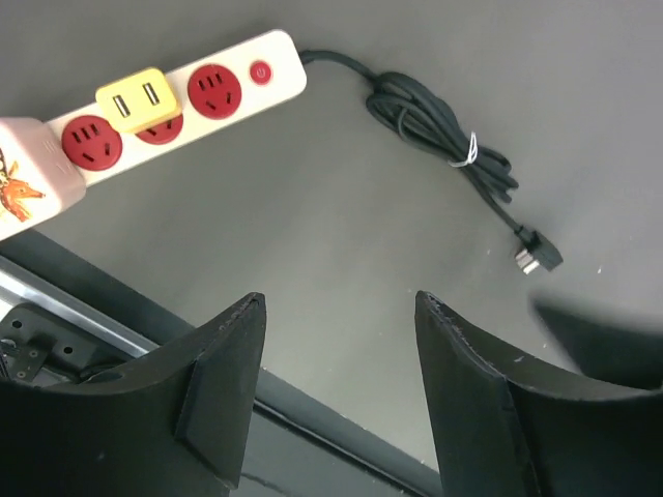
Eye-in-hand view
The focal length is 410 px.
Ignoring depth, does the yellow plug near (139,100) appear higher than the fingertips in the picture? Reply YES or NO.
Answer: YES.
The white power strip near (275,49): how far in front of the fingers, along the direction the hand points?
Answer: Something like 217 millimeters.
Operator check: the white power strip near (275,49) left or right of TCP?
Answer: left
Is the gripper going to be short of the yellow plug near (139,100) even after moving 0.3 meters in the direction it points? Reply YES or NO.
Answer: NO
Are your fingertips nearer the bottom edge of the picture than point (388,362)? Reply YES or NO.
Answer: NO.
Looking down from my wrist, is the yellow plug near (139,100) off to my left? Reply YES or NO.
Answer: YES
